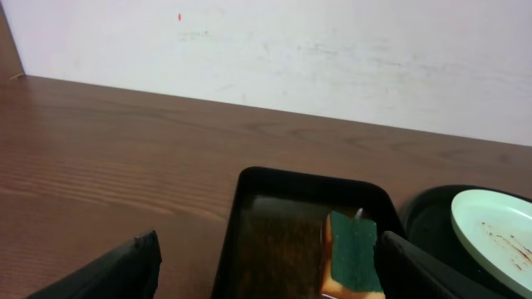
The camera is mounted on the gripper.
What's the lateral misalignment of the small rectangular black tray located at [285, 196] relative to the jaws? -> 2.4 cm right
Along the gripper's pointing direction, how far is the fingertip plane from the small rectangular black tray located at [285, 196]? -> approximately 22.5 cm
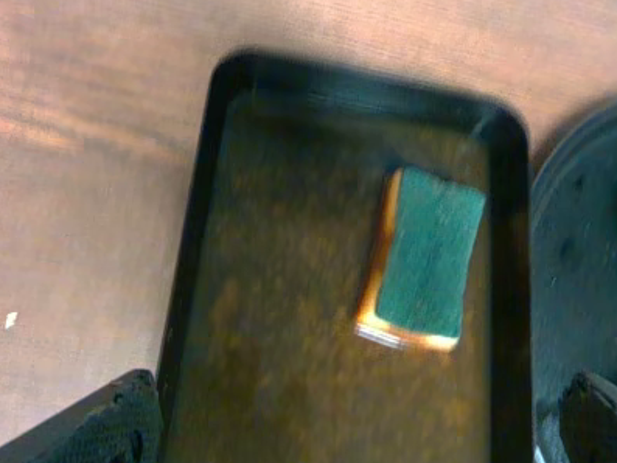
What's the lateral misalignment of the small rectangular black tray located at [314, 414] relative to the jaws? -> 2.4 cm left
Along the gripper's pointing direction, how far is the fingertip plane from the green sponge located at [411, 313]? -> approximately 14.7 cm
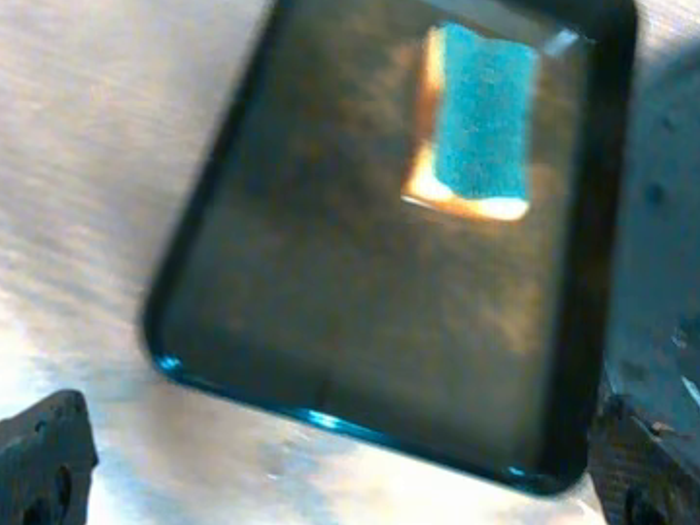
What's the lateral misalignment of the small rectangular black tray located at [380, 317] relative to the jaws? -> 1.7 cm right
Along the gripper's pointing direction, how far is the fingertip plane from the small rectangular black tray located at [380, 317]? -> approximately 15.9 cm
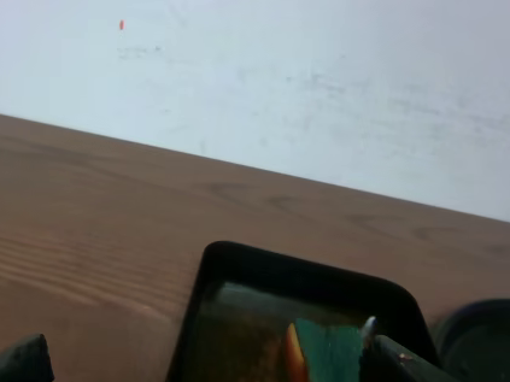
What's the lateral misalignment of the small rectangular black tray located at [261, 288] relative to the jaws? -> 5.0 cm right
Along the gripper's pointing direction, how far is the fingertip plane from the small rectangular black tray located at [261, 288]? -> approximately 22.3 cm
